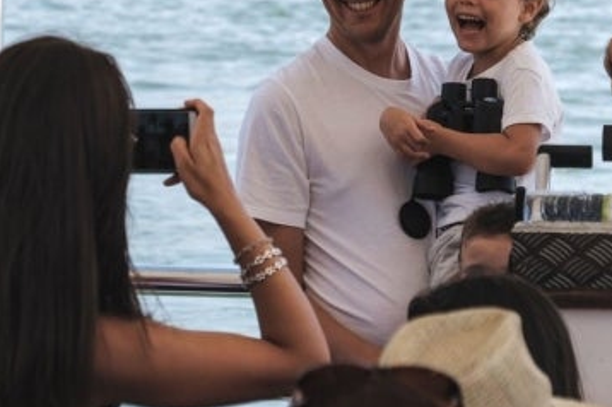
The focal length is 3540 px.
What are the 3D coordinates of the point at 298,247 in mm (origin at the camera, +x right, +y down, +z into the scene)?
(-12, 66, 5388)

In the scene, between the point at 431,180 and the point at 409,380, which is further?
the point at 431,180

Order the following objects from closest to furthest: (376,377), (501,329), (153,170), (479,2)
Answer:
1. (376,377)
2. (501,329)
3. (153,170)
4. (479,2)

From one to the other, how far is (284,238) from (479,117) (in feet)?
1.15

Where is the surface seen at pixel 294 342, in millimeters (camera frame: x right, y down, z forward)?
(-13, 165, 4202)

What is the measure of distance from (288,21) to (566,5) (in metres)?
3.65

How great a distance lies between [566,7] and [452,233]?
40595mm

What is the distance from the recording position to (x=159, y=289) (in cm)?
629

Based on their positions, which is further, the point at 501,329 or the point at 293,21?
the point at 293,21

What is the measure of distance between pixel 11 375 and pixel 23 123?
0.27m

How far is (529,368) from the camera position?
3335 millimetres

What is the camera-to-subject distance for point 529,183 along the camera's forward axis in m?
5.55

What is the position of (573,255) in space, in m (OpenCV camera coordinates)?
(0.33, 0.06, 4.31)

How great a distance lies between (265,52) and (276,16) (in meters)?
2.88

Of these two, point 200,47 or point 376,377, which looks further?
point 200,47

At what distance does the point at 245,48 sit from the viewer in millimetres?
42665

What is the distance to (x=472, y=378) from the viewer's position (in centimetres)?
326

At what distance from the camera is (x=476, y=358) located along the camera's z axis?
10.9 feet

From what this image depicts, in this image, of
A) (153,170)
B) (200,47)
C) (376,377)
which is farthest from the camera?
(200,47)

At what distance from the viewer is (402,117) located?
5.25 metres

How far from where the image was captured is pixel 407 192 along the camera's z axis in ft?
17.9

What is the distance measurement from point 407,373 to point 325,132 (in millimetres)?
2514

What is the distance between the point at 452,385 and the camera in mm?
2952
